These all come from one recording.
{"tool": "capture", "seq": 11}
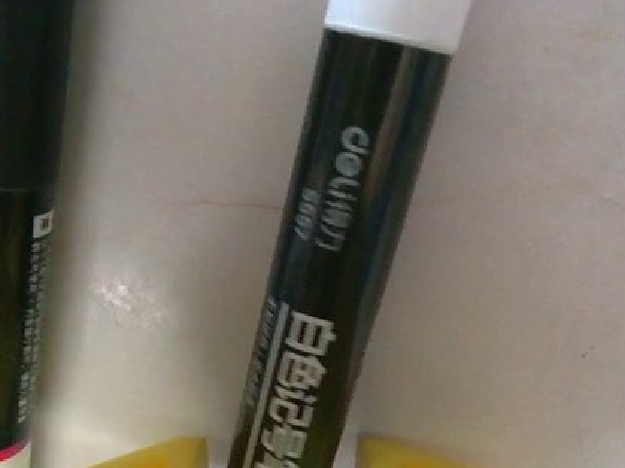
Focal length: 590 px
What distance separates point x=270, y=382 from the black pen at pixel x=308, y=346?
around 0.3 inches
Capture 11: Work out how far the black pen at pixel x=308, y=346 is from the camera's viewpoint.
around 2.8 inches
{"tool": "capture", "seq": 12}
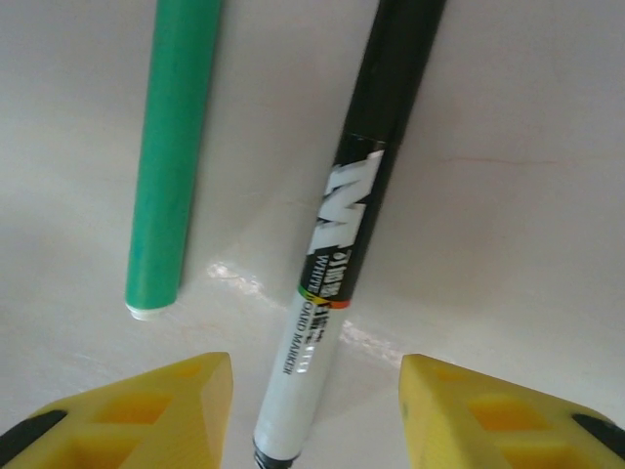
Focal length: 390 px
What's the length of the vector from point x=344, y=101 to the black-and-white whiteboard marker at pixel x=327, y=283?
around 1.9 inches
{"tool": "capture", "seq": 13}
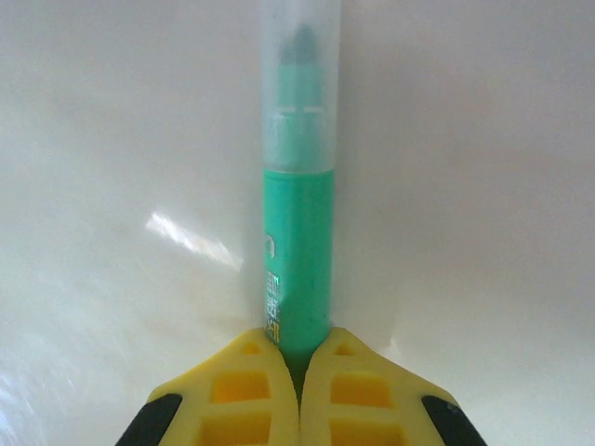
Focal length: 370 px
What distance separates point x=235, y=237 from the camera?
around 3.6 inches
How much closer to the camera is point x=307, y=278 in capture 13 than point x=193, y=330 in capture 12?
2.0 inches
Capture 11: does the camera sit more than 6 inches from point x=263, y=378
no
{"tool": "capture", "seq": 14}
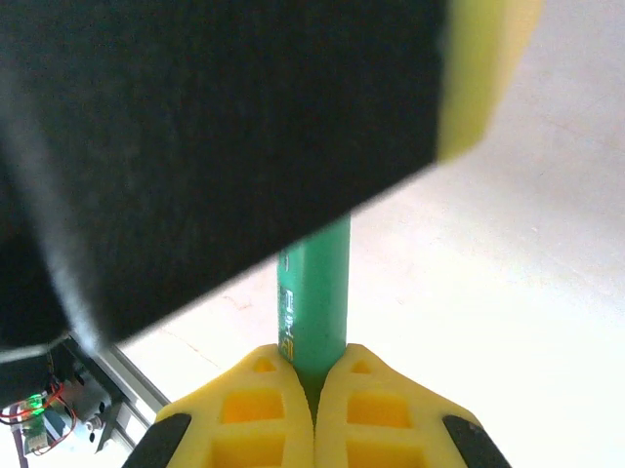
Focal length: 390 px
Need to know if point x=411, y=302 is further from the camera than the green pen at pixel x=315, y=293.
yes
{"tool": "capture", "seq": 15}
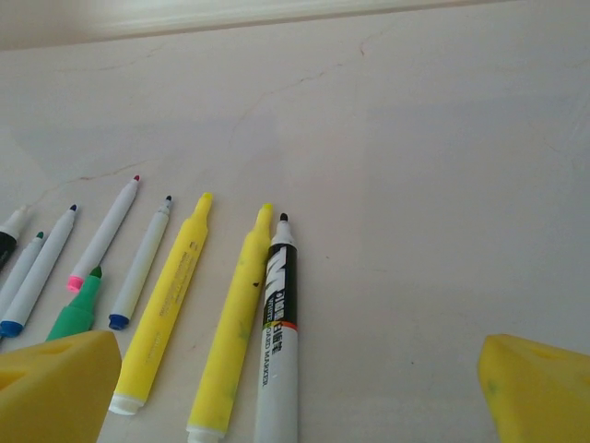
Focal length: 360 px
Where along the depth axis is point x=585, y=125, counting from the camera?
around 9.0 inches
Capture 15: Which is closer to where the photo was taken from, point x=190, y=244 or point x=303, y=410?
point x=303, y=410
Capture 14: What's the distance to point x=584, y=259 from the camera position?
around 6.2 inches
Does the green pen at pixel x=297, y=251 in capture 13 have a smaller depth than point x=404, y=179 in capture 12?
yes
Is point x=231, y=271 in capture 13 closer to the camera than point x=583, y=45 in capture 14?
yes
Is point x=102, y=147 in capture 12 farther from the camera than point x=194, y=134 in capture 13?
yes
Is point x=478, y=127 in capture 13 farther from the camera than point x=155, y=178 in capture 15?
no
